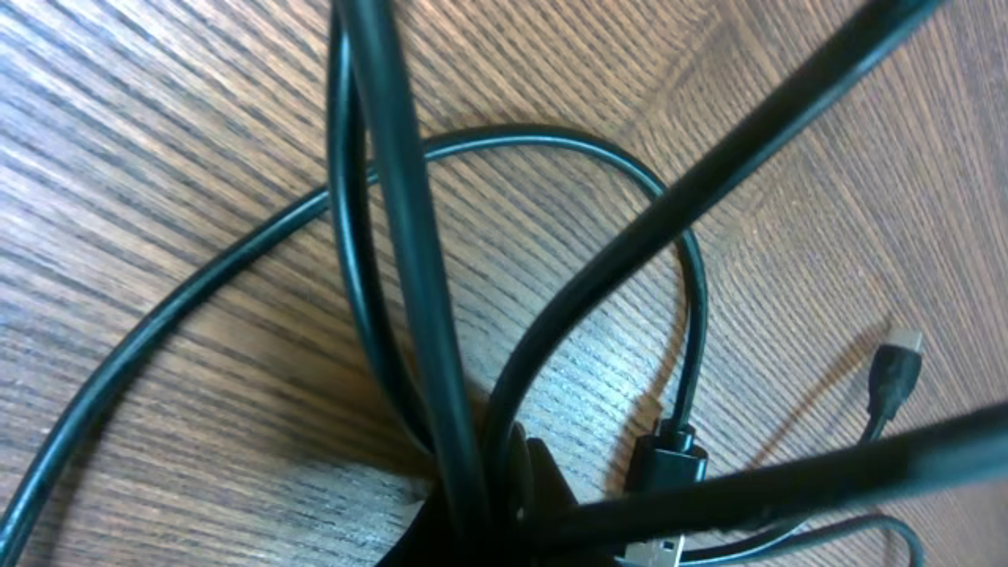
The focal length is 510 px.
Question: How far does the plug at 898,361 lie from the point of view of this shot? Roughly is fine.
Answer: 15 centimetres

Question: Please estimate the real-world length of the plug at 898,361, taking its longest visible dimension. Roughly is fine.
Answer: 3 centimetres

